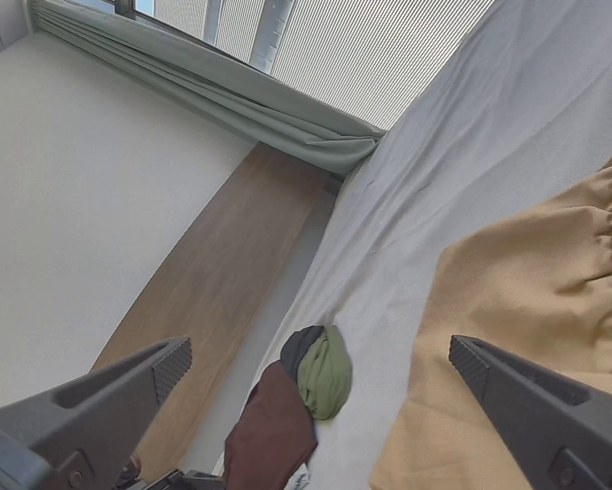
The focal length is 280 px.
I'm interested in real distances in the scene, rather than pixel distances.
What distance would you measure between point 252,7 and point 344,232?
98.0 cm

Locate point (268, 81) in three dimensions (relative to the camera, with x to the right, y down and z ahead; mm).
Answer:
(-162, -677, 1034)

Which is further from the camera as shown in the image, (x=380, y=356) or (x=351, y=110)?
(x=351, y=110)

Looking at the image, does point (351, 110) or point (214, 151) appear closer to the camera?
point (351, 110)

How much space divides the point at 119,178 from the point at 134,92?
581mm

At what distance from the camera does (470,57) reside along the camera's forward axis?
1.695 feet

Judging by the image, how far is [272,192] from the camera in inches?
47.58

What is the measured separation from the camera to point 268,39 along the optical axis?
0.96m

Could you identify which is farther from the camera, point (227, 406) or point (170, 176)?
point (170, 176)

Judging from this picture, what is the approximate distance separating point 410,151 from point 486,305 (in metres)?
0.55

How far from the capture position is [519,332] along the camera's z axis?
133 mm

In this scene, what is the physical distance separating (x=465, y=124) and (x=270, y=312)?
0.85 meters

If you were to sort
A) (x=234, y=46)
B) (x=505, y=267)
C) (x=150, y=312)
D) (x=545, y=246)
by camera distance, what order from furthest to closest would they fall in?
(x=234, y=46) → (x=150, y=312) → (x=505, y=267) → (x=545, y=246)

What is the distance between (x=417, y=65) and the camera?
2.776ft

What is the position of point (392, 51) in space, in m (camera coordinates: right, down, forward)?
(0.315, -0.699, 0.837)

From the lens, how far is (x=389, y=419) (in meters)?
0.26

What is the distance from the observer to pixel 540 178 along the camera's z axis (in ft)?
0.69

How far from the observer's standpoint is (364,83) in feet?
3.19

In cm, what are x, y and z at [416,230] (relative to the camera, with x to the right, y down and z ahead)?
(17.2, -1.9, 41.4)

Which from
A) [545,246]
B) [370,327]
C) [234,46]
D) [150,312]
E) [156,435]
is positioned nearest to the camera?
[545,246]

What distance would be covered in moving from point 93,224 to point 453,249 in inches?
47.56

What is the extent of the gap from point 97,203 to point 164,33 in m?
0.85

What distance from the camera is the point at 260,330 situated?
0.98 m
